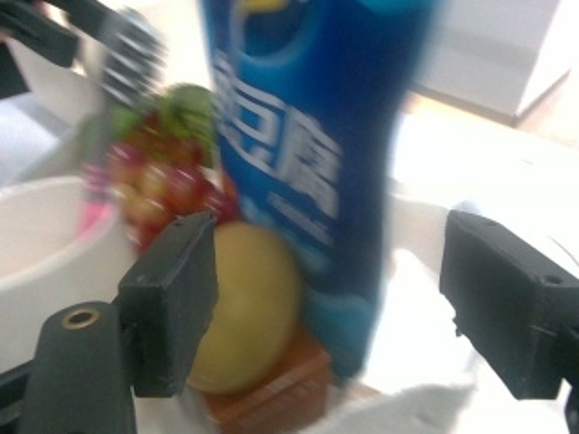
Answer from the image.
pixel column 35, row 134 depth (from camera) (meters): 0.45
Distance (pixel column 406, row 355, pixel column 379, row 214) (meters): 0.10
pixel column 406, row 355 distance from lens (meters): 0.20
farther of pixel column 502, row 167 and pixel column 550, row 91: pixel column 550, row 91
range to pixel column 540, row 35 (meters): 1.41
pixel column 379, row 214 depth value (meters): 0.14
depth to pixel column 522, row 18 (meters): 1.41
